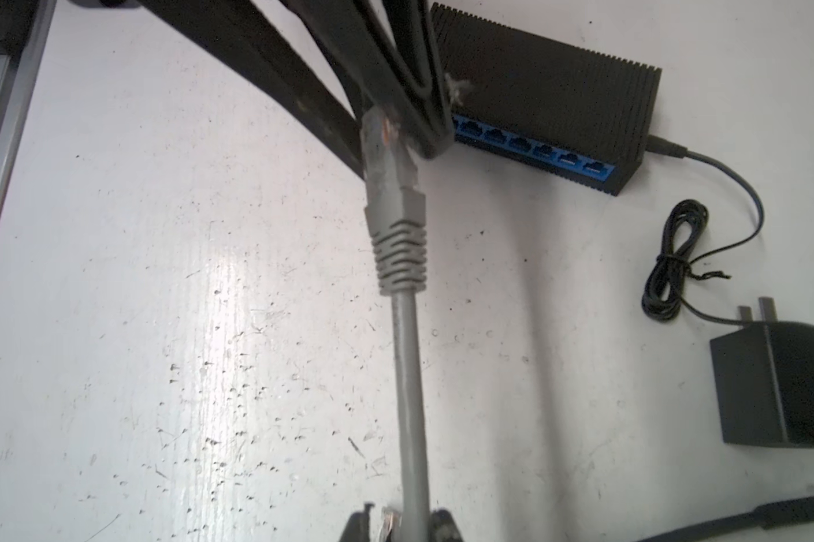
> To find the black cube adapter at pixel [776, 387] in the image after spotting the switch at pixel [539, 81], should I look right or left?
right
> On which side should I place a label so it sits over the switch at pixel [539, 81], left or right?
right
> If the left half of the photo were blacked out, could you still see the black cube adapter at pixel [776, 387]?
yes
